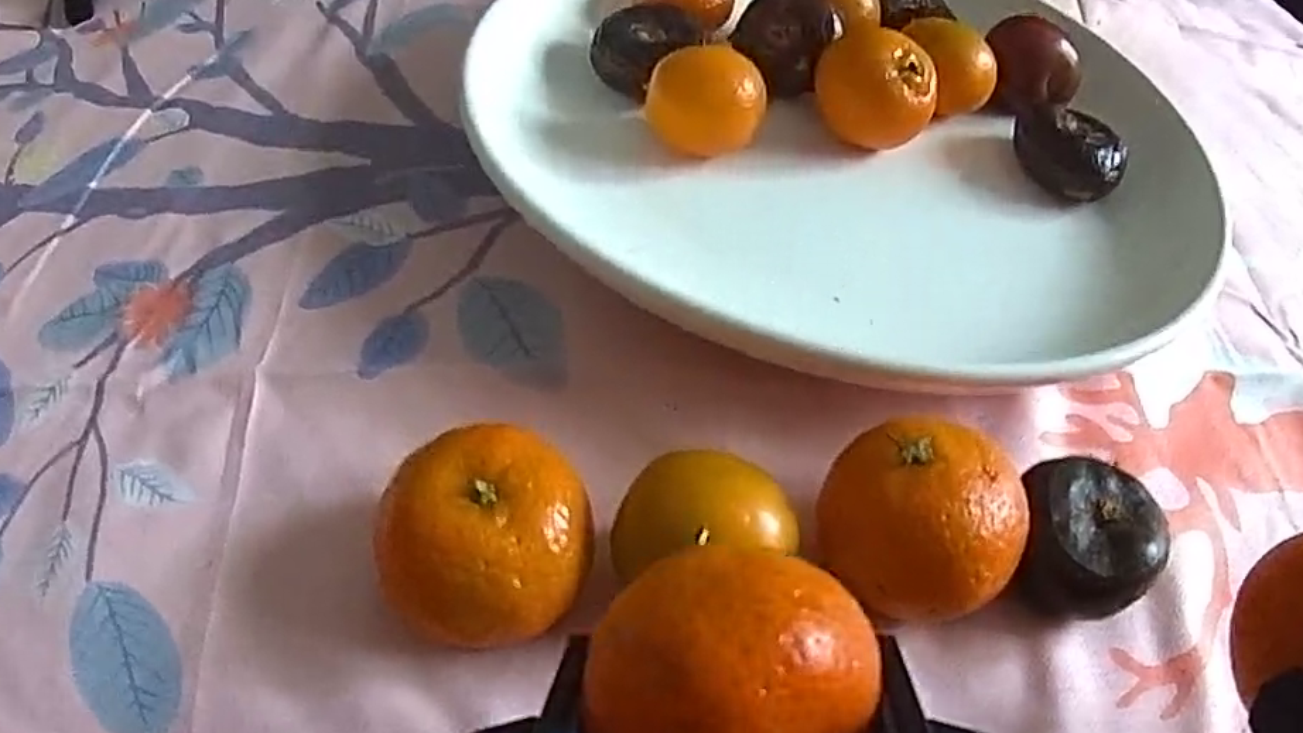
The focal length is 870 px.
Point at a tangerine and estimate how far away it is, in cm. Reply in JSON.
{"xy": [731, 684], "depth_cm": 9.5}
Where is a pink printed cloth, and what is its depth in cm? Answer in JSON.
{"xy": [2, 595], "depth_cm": 15.6}
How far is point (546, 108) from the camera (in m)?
0.261
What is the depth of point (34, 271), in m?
0.219
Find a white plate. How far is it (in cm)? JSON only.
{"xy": [927, 269], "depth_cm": 24.8}
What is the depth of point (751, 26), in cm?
28.0
